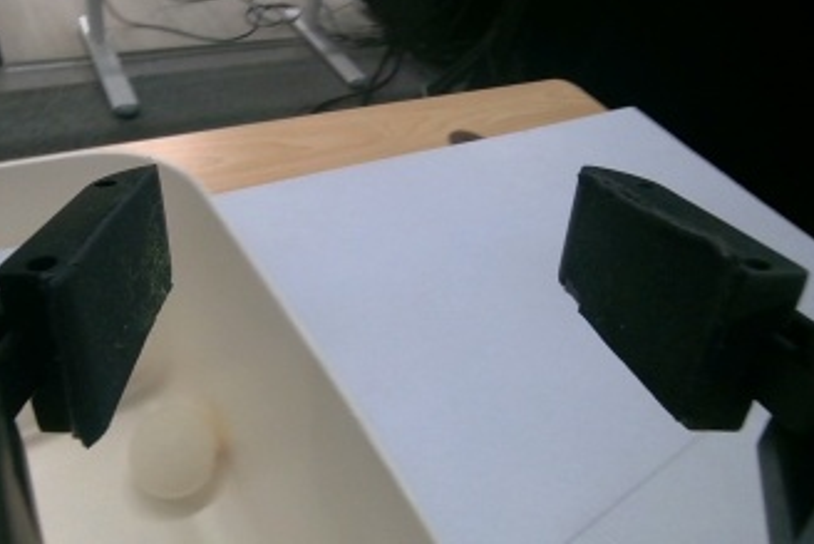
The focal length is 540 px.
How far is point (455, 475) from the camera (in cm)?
29.0
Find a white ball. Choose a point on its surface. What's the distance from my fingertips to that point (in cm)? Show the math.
Where the fingertips would meet: at (355, 222), depth ~ 10.8 cm
White ball: at (174, 445), depth ~ 25.9 cm
Forward = object depth - fingertip depth = 25.9 - 10.8 = 15.1 cm
Right of the fingertips ~ -8.1 cm
Down from the fingertips ~ 10.1 cm
Straight-line distance = sqrt(forward**2 + right**2 + down**2) = sqrt(15.1**2 + (-8.1)**2 + 10.1**2) = 19.9 cm
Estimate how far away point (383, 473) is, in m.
0.14
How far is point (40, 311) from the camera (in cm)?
7.0
